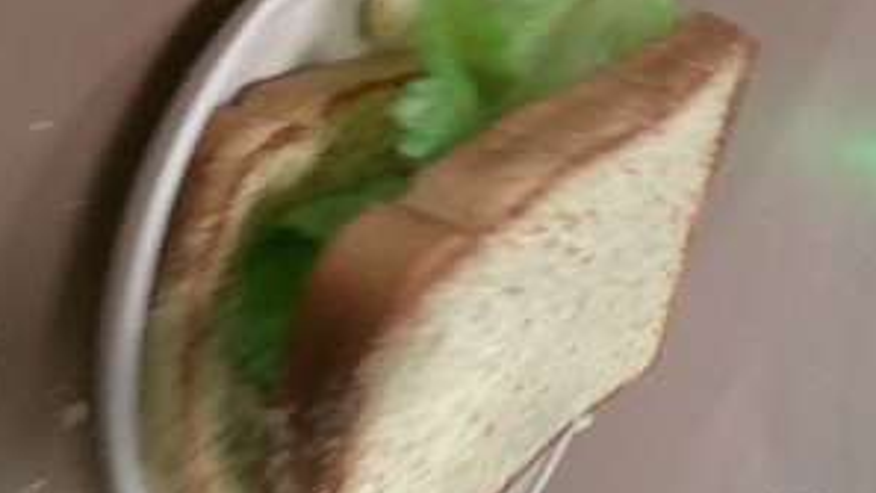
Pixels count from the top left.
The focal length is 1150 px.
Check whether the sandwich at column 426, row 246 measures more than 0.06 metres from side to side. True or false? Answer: true
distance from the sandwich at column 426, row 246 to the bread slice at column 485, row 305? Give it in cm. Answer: 2.3 centimetres
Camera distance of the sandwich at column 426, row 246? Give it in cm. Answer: 22.0 centimetres
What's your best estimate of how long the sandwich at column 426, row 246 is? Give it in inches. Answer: 6.8 inches
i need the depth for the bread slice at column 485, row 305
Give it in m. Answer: 0.235 metres
